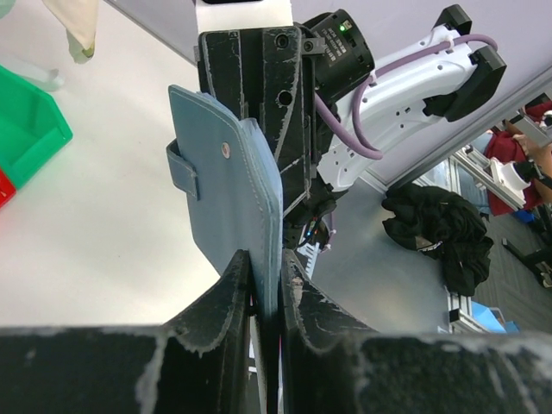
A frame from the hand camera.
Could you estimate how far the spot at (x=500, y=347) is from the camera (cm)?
Around 3.3cm.

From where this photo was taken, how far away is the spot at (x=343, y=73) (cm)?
Around 30.0cm.

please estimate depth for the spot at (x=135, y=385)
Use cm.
Around 3.1cm.

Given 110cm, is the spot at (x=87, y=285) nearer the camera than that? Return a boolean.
True

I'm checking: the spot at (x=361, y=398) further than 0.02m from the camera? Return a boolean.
True

